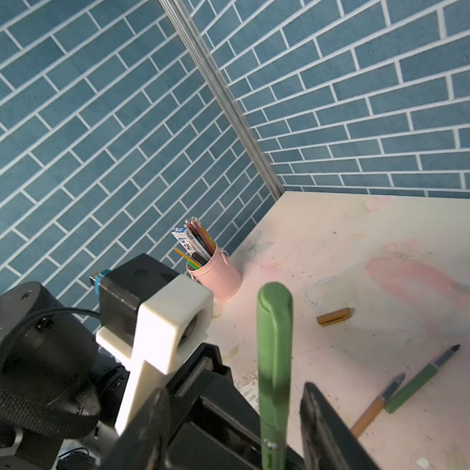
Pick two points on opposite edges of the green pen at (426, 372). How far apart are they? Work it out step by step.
True size ≈ 12.4 cm
Endpoints: (386, 411), (457, 344)
Apparent size = √((457 − 386)² + (411 − 344)²) = 98 px
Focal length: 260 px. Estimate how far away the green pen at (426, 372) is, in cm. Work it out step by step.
Depth = focal length × true size ÷ apparent size = 260 × 12.4 ÷ 98 = 32.9 cm
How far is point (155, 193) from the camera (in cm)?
69.9
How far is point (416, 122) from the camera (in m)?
0.456
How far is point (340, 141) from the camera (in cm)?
59.2
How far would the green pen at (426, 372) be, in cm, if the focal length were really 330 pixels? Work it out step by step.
Depth = focal length × true size ÷ apparent size = 330 × 12.4 ÷ 98 = 41.8 cm
